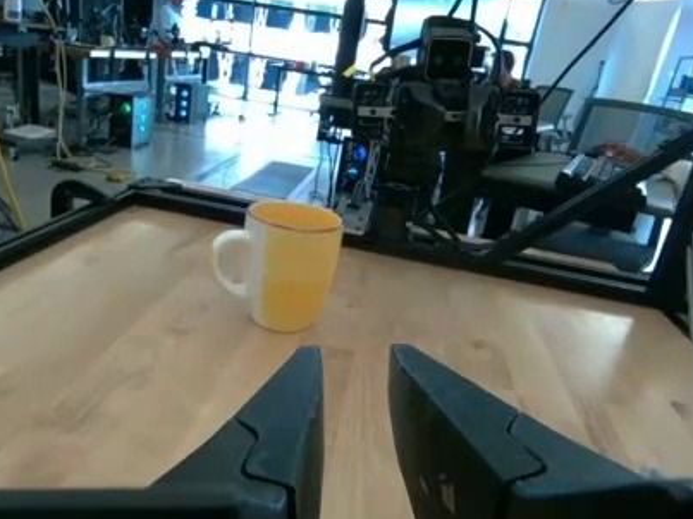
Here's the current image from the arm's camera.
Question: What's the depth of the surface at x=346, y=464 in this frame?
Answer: around 352 mm

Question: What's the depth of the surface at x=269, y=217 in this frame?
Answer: around 515 mm

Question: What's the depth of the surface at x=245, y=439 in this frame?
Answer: around 67 mm

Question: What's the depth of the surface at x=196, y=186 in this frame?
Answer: around 882 mm

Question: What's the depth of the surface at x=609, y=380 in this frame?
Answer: around 529 mm

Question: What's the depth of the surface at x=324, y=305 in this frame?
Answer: around 527 mm

